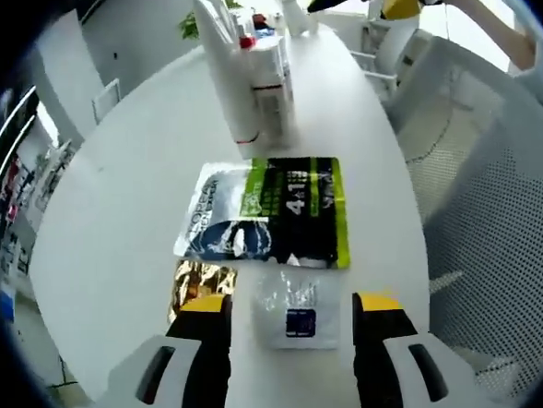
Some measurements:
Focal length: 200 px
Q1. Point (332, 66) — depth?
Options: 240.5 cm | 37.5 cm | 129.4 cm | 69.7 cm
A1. 37.5 cm

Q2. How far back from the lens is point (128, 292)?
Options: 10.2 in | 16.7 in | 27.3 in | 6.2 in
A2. 6.2 in

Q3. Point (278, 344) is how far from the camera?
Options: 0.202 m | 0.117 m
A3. 0.117 m

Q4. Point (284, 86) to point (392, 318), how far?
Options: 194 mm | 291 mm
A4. 194 mm

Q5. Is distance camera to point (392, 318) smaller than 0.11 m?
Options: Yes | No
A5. Yes

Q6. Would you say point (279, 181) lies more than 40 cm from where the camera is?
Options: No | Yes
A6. No

